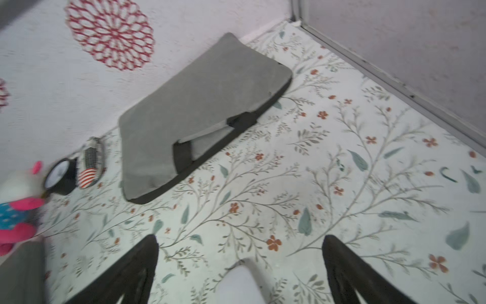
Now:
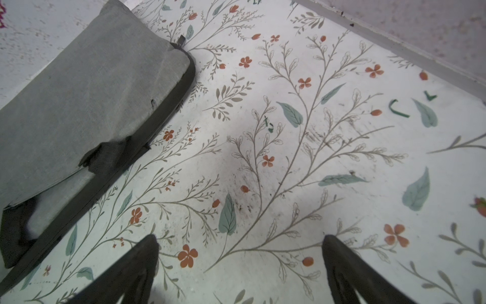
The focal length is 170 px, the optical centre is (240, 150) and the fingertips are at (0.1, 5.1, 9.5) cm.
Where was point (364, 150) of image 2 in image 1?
[416, 198]
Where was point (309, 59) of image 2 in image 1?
[375, 123]
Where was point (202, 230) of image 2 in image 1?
[285, 228]
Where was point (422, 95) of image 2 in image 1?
[469, 168]
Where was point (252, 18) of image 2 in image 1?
[329, 82]
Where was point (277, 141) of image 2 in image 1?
[346, 178]
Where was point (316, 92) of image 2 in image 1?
[380, 149]
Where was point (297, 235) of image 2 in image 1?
[359, 247]
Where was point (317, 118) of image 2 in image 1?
[380, 168]
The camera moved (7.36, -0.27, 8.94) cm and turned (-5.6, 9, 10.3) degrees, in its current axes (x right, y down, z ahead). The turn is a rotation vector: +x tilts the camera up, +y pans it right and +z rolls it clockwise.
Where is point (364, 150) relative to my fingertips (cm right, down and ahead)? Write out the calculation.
In image 1: (416, 198)
Lens distortion: small
Without the rotation = (416, 198) rotated by (5.6, -9, -10.3) degrees = (370, 150)
Disparity in x = 370 - 364 = 6 px, too small to triangulate
Depth by eye: about 14.1 cm
Right of the camera = (x - centre x) * depth / focal length = (364 - 240) * 14.1 / 170 = 10.3 cm
Down from the camera = (y - centre y) * depth / focal length = (150 - 150) * 14.1 / 170 = 0.0 cm
From the fingertips = (right, down, depth) - fingertips = (10.3, 0.0, 14.1) - (0.1, 5.1, 9.5) = (10.2, -5.1, 4.6) cm
Between the fingers? no
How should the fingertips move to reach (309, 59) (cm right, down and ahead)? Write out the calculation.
In image 1: (375, 123)
Lens distortion: small, but non-square pixels can throw off triangulation
Depth by eye: about 18.7 cm
Right of the camera: about 7.5 cm
Down from the camera: about -9.3 cm
From the fingertips = (right, down, depth) - fingertips = (7.5, -9.3, 18.7) - (0.1, 5.1, 9.5) = (7.4, -14.4, 9.2) cm
Between the fingers? no
